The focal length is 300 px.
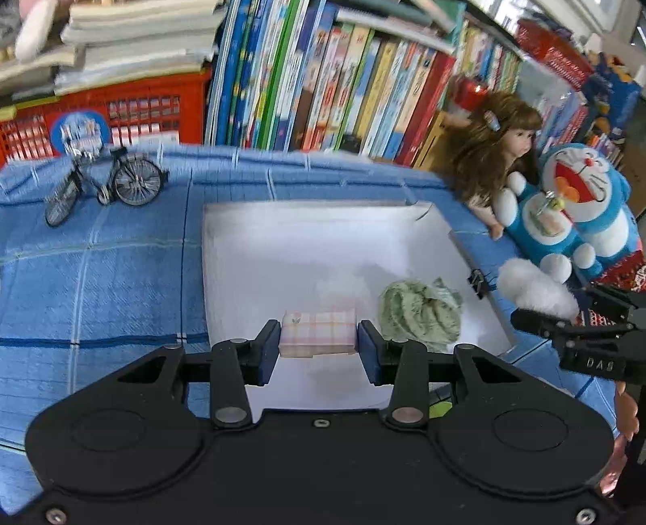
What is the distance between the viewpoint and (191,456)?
0.143ft

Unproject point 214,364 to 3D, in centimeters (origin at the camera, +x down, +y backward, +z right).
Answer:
(3.3, -8.2, -3.2)

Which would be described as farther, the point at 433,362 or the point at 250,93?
the point at 250,93

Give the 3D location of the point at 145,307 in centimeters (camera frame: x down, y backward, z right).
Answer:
(4.7, -23.4, -15.7)

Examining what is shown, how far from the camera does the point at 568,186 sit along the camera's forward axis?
0.35 meters

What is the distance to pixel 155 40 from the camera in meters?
0.23

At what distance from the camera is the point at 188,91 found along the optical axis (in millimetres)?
303

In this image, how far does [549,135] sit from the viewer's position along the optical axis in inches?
21.56

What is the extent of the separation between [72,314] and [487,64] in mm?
733

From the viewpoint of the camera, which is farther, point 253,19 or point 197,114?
point 197,114

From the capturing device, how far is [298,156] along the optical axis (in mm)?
437

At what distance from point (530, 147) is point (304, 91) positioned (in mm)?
408

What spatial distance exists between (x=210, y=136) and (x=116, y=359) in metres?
0.32

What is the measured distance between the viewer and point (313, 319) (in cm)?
13.8

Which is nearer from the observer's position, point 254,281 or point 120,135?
point 254,281

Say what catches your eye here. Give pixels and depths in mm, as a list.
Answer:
- blue checked cloth (101,283): 233 mm
- folded pink plaid cloth (319,331): 132 mm
- crumpled green cloth (419,313): 258 mm
- white tray (282,242): 321 mm
- plush (532,289): 198 mm
- model bicycle (107,187): 296 mm

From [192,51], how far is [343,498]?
378 mm

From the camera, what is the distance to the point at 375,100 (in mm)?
454
